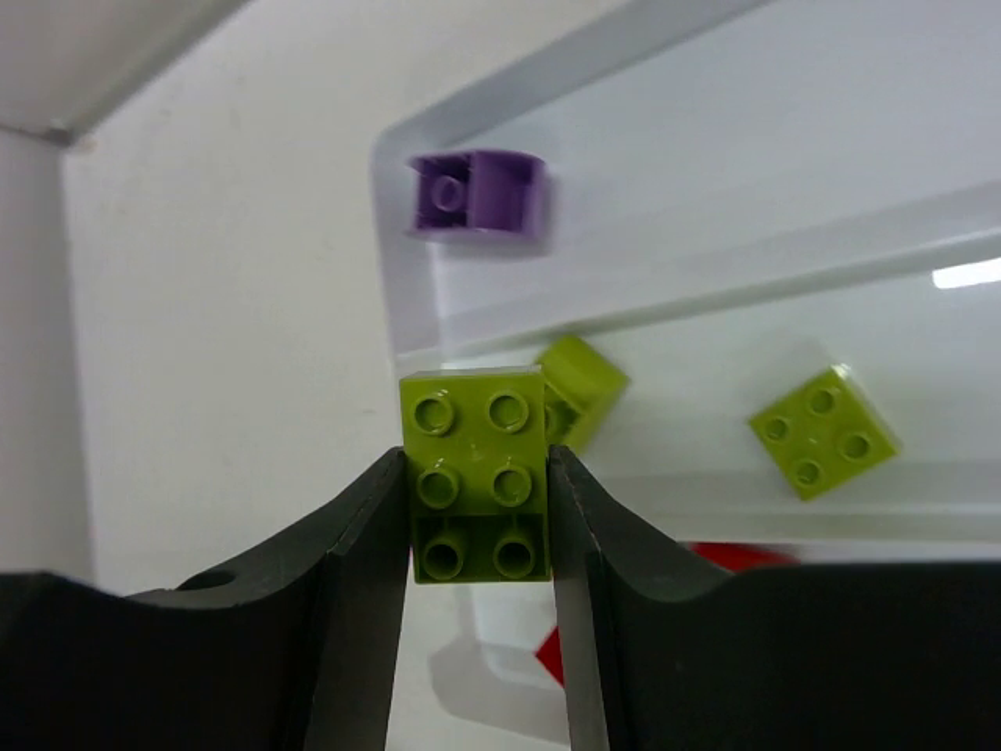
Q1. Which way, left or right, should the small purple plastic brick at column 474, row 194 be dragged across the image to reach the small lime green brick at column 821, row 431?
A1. Right.

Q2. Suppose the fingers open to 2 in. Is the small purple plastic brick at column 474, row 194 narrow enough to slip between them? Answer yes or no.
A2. Yes.

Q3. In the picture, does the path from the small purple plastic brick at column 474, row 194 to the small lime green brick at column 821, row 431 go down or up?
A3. Down.

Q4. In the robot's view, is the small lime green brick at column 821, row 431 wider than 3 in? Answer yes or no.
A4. No.

